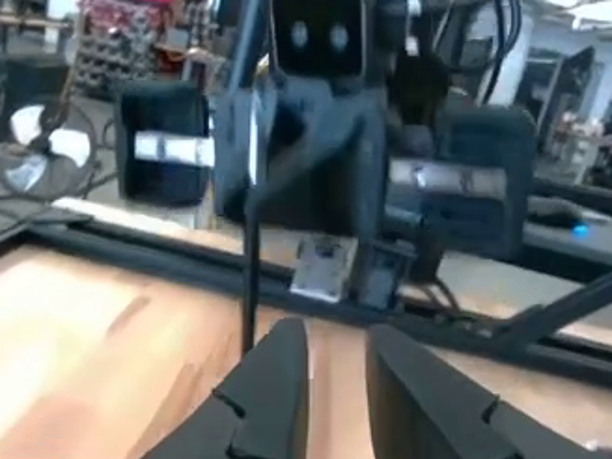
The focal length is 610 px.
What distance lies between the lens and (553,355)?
597mm

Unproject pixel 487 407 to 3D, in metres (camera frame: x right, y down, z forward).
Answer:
(0.022, 0.022, 0.073)

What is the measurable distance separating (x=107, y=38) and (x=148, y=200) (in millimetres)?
4594

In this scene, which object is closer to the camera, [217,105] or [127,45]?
[217,105]

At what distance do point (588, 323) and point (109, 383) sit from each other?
552 millimetres

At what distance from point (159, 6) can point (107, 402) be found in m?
4.54

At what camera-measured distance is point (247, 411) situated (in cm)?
7.0

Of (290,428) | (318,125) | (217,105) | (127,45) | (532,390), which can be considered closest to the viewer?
(290,428)

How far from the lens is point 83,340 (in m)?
0.46

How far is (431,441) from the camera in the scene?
0.07 m

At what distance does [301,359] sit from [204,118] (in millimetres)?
212

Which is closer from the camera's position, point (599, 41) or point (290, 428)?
point (290, 428)

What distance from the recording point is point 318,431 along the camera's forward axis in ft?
1.39

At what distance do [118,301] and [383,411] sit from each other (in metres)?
0.48

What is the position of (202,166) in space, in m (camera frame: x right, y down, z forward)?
(-0.049, -0.029, 0.284)

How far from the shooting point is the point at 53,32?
414.7 centimetres

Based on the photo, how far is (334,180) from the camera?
0.23 meters

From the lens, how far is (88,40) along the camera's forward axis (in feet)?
14.46

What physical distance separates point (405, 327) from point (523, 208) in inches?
14.44

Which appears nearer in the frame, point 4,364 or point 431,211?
point 431,211

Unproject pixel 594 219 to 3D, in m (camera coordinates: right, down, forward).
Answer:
(0.501, -0.017, 1.063)

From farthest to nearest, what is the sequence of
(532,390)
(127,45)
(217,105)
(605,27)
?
(127,45) > (605,27) > (532,390) > (217,105)

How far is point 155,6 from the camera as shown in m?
4.46
